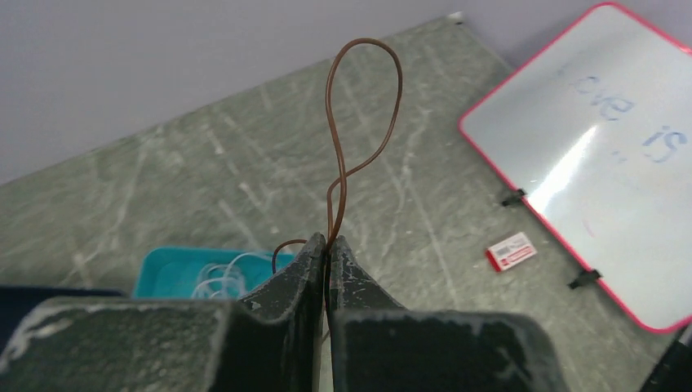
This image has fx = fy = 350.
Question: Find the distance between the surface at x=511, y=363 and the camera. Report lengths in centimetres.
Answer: 3.1 centimetres

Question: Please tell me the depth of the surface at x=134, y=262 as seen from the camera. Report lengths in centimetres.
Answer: 44.0 centimetres

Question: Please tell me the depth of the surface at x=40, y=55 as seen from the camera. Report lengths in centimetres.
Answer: 38.2 centimetres

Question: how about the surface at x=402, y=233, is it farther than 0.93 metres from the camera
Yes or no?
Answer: No

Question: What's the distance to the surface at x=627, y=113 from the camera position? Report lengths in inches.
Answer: 20.0 inches

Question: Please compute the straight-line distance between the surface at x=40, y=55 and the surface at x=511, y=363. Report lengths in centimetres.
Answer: 52.3 centimetres

